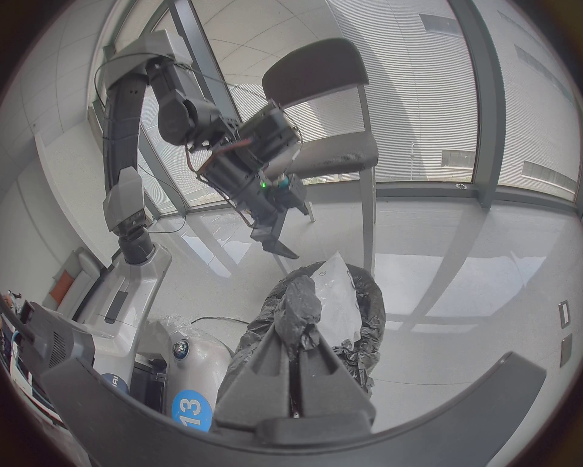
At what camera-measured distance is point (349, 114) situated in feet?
2.270

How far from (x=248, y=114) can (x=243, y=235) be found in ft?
2.675

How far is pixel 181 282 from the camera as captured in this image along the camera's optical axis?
0.852m

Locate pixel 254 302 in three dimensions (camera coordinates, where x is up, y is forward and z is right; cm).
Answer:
(-28.6, 62.1, -15.5)

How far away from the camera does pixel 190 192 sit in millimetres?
1561

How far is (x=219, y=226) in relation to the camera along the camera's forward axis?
49.34 inches

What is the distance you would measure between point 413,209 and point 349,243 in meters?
0.420

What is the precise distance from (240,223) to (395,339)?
3.757ft

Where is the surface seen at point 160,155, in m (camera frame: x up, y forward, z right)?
(0.828, 1.258, -1.377)

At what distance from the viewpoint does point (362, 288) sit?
0.279 m

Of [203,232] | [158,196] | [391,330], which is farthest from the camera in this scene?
[158,196]

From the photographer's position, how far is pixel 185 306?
698 mm

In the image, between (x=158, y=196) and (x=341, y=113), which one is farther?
(x=158, y=196)

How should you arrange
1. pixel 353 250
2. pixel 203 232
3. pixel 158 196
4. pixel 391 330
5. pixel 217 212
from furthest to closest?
pixel 158 196, pixel 217 212, pixel 203 232, pixel 353 250, pixel 391 330

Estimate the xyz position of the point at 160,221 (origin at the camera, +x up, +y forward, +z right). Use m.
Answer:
(0.187, 2.031, -2.049)

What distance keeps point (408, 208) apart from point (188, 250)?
5.024 ft

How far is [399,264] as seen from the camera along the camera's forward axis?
0.524 metres

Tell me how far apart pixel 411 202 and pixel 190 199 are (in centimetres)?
209.0

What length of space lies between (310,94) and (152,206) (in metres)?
2.670

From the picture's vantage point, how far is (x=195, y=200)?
1643 millimetres

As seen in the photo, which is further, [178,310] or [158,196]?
[158,196]

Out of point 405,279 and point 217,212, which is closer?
point 405,279

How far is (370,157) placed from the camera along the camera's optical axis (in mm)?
242
